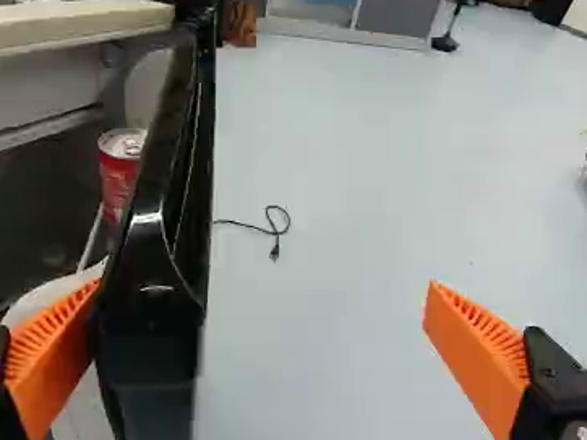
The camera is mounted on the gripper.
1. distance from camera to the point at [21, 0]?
The point at [21, 0] sits about 14.3 in away.
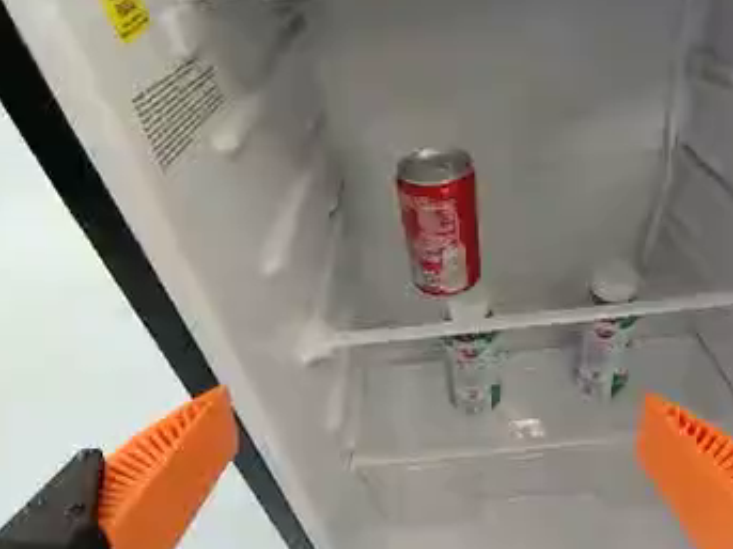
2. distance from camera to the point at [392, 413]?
The point at [392, 413] sits about 21.2 in away.
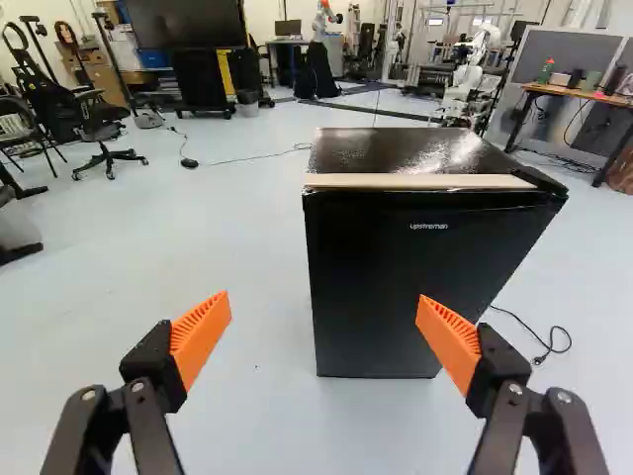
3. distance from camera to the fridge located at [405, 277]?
The fridge located at [405, 277] sits about 21.4 in away.
